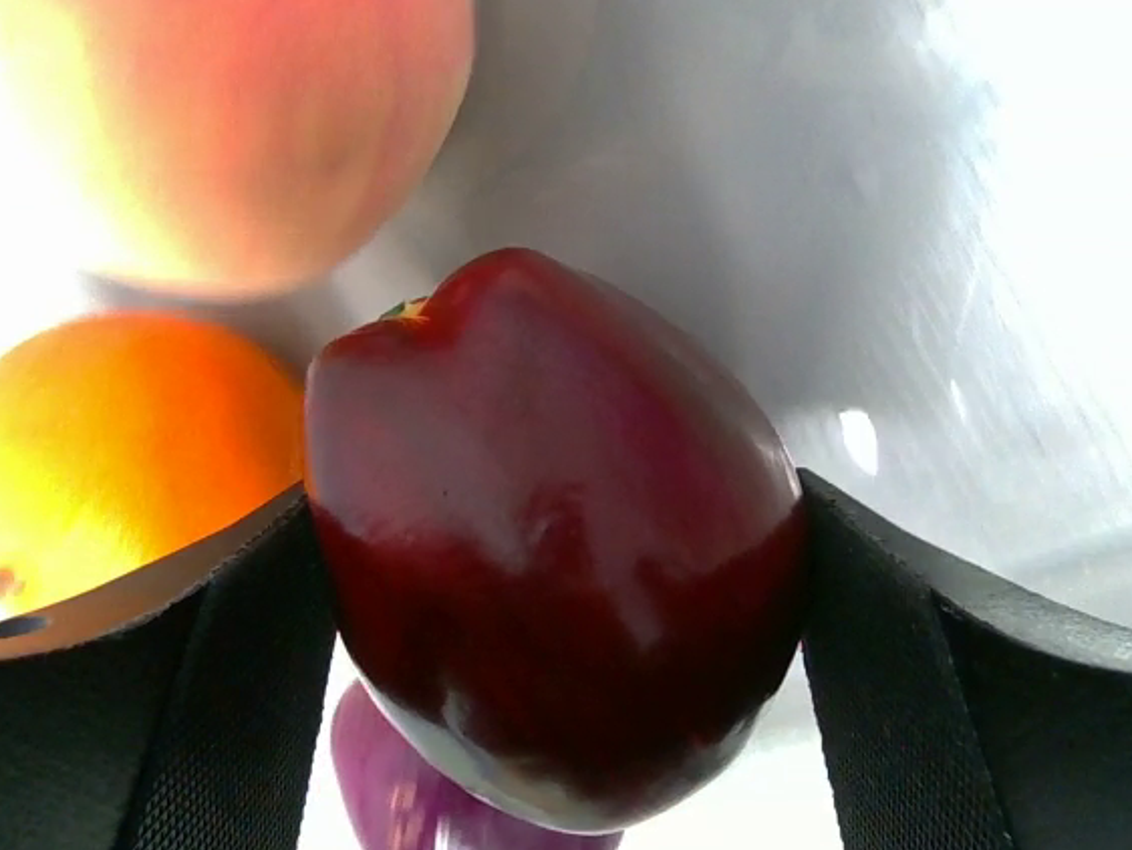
> In the real world, how wide is the dark red fruit in millimetres? Format: JSON
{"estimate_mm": 71}
> what is distance of the dark red fruit to the camera
Use millimetres. Format: JSON
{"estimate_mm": 96}
